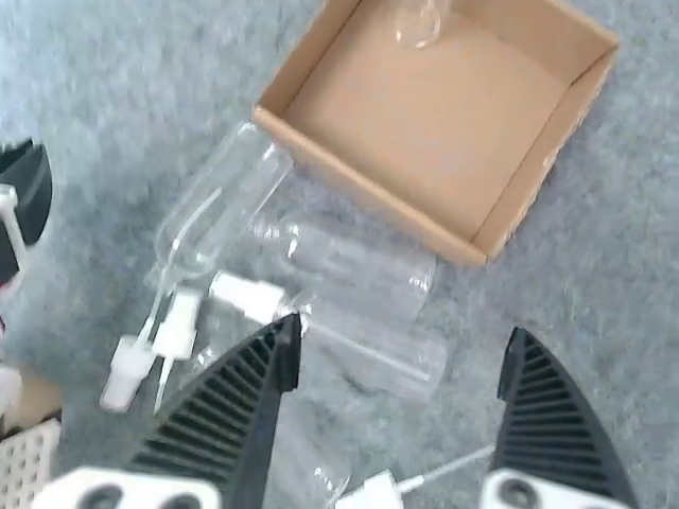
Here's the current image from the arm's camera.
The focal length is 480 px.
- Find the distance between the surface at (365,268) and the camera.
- The surface at (365,268) sits about 31.7 cm away.
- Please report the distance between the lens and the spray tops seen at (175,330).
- Looks like 29.6 cm.
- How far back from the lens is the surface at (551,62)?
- That's 32.7 cm.
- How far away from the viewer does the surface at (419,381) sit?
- Approximately 31.2 cm.
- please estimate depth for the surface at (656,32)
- About 33.6 cm.
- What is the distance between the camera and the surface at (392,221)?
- It's 30.8 cm away.
